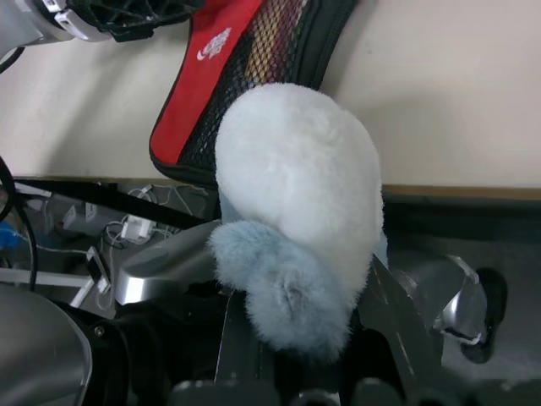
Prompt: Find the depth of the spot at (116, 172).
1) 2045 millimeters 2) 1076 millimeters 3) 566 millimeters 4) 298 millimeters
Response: 4

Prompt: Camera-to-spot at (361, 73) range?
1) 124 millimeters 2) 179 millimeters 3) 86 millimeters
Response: 2

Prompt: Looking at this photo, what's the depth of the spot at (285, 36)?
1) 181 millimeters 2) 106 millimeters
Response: 1

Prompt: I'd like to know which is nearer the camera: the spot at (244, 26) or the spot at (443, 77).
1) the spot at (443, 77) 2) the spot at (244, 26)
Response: 1

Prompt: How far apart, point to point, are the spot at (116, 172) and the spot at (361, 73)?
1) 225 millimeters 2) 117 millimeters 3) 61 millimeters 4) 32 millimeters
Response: 1

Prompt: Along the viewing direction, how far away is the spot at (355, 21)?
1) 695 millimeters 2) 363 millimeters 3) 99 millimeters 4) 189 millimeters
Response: 4

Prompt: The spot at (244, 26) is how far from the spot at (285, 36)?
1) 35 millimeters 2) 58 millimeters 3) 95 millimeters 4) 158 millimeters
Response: 1

